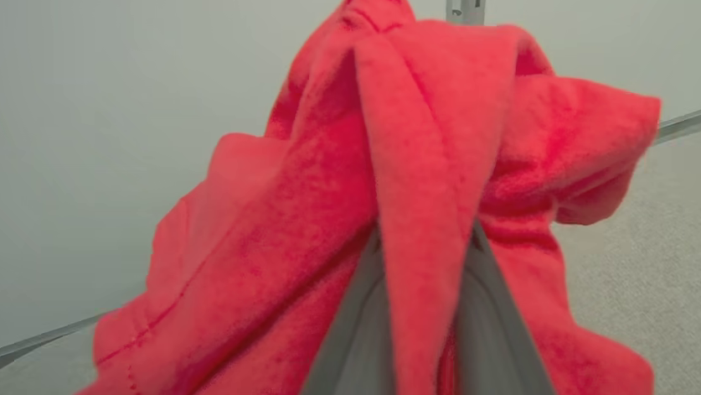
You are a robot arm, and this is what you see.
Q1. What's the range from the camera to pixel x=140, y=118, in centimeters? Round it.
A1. 52cm

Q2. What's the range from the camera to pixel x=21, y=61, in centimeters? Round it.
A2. 44cm

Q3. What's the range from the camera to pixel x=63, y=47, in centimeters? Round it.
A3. 45cm

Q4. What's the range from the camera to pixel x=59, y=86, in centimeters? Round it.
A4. 47cm

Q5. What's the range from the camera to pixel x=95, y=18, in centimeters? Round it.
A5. 44cm

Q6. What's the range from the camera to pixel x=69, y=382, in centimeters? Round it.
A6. 37cm

